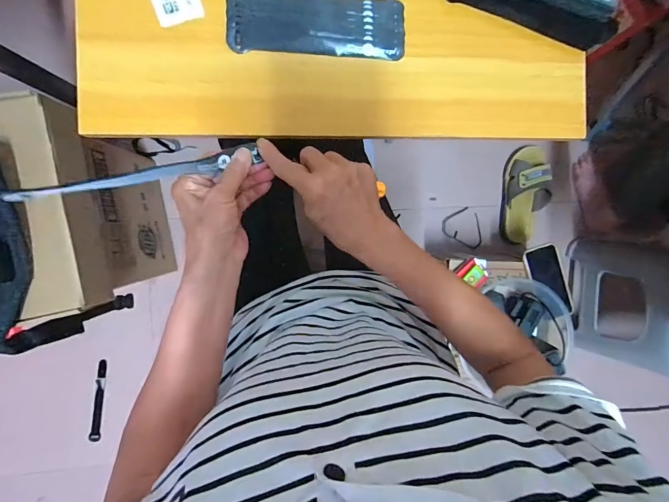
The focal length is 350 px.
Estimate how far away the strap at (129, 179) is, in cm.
29.9
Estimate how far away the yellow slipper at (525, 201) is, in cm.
90.4
